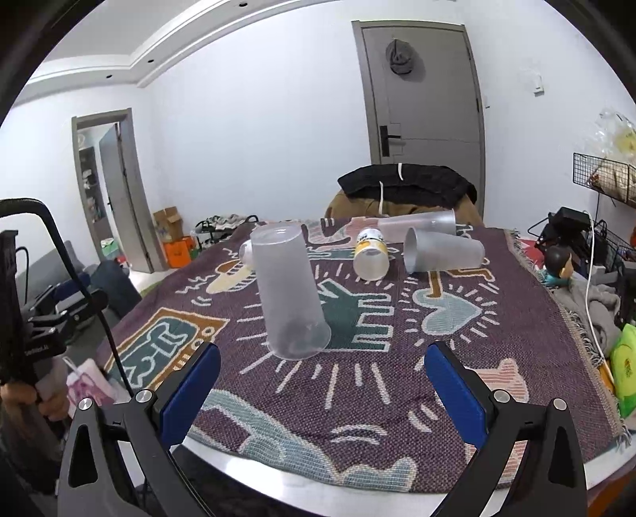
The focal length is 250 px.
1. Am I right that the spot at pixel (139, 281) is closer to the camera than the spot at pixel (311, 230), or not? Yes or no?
no
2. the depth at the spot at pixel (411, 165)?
0.78m
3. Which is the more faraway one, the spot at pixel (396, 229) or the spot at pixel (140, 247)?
the spot at pixel (140, 247)
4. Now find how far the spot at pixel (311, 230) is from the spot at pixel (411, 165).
0.45m
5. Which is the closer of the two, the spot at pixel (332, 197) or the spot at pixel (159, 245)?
the spot at pixel (332, 197)
